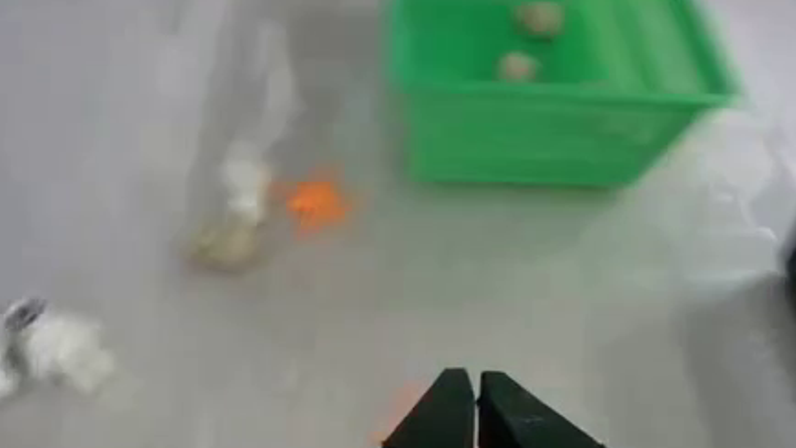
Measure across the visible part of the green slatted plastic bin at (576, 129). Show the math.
Real size ≈ 10.8 cm
Edges: (395, 81), (732, 81)
Apparent size = 732 - 395 = 337 px
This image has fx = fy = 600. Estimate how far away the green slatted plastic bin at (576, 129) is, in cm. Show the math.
Distance from the camera = focal length * real size / apparent size = 600 * 10.8 / 337 = 19.2 cm
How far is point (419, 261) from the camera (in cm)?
21.1
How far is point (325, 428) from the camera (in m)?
0.18
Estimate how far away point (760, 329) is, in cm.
21.1
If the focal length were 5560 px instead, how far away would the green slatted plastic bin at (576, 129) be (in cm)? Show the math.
Distance from the camera = focal length * real size / apparent size = 5560 * 10.8 / 337 = 178.2 cm
